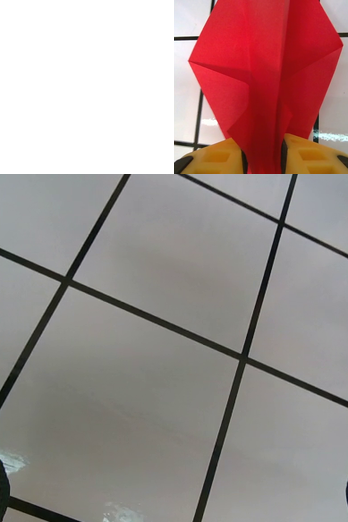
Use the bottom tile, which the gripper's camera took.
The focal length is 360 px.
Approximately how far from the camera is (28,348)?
0.162m

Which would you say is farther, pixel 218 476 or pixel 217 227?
pixel 217 227

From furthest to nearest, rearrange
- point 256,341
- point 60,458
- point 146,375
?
point 256,341 → point 146,375 → point 60,458

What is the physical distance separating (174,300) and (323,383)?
9.5 centimetres

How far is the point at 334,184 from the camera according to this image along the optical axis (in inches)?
9.97

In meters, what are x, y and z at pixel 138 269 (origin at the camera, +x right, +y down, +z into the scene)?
(-0.019, -0.042, 0.190)

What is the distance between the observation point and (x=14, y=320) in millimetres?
164

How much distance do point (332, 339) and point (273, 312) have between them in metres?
0.039

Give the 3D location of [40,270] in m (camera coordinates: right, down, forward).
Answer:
(-0.067, -0.039, 0.176)

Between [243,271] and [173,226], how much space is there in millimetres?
49

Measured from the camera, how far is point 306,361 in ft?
0.649

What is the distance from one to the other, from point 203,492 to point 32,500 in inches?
2.88

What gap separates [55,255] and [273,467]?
0.499 feet

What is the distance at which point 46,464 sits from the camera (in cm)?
14.8

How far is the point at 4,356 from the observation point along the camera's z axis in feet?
0.519

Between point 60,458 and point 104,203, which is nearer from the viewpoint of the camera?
point 60,458

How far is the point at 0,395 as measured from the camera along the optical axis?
0.152m

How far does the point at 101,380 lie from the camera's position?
16.6 cm

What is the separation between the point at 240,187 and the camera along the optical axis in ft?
0.751

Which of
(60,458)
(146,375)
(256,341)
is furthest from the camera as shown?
(256,341)

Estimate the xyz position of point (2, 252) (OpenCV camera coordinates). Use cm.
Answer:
(-8.5, -4.7, 17.4)

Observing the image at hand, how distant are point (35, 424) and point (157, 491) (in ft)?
0.199

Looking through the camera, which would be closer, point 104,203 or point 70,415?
point 70,415
